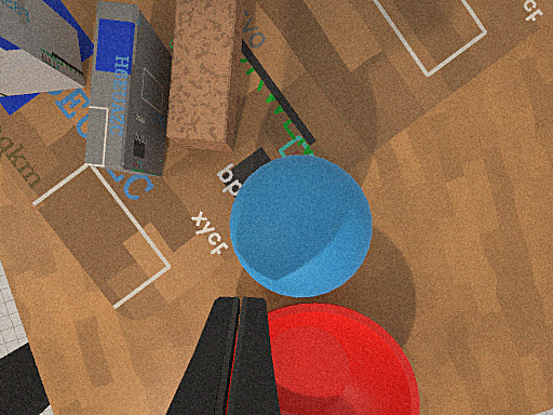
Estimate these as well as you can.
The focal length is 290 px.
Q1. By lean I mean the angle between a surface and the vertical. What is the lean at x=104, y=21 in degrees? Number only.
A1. 90

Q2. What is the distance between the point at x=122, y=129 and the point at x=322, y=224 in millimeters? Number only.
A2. 79

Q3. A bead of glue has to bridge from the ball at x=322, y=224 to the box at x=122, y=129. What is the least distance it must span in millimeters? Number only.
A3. 41

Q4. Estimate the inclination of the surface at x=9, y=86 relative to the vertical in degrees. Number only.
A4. 0

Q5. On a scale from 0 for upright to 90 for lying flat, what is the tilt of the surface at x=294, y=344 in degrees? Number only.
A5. 90

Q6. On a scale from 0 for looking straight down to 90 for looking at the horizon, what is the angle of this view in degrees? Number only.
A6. 2

